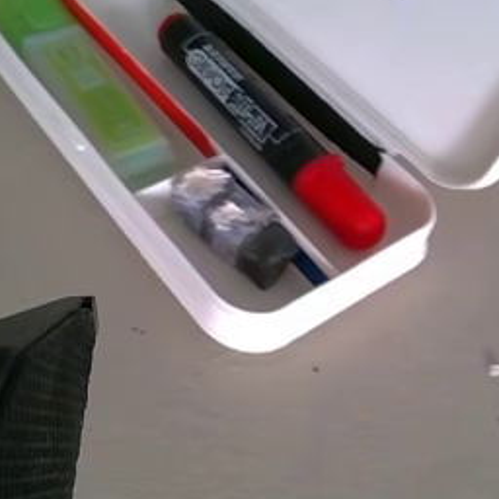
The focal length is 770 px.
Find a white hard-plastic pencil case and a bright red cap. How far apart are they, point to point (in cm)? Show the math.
White hard-plastic pencil case: pixel (449, 43), depth: about 24.6 cm
Bright red cap: pixel (324, 182), depth: about 25.4 cm
Offset in the image plane: about 5.9 cm
Depth offset = 25.4 - 24.6 = 0.8 cm
Distance = sqrt(offset in the image plane^2 + depth offset^2) = sqrt(5.9^2 + 0.8^2) = 6.0 cm
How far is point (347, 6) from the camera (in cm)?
27.3
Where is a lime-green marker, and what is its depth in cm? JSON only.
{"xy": [34, 20], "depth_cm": 29.3}
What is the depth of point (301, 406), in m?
0.224
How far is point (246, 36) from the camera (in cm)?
29.8
